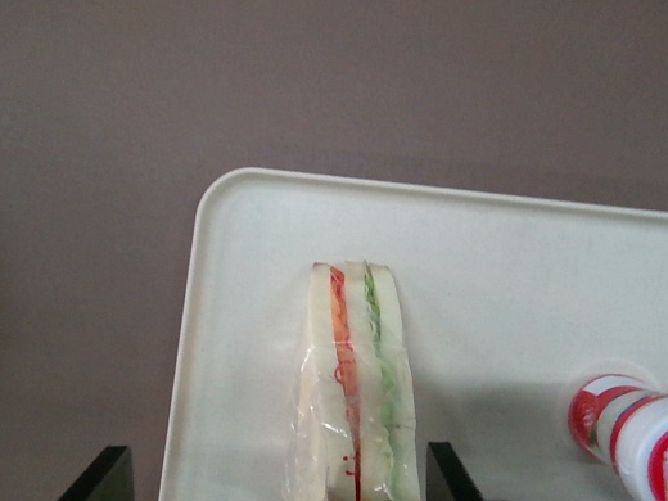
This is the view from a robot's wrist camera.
From the viewpoint of this photo, the spot at (294, 364) is 30.0 cm away.
The distance from the camera to the tray at pixel (517, 275) comes out to 29.2 cm.
Between the spot at (388, 474) and the spot at (9, 395), the nearer to the camera turns out to be the spot at (388, 474).
The distance from the camera to the spot at (93, 7) comes out to 33.2 cm.
Looking through the camera, the spot at (565, 293) is about 28.9 cm away.
The range from the camera to the spot at (398, 113) is 30.9 cm.
Measured from the camera, the spot at (502, 320) is 29.1 cm away.
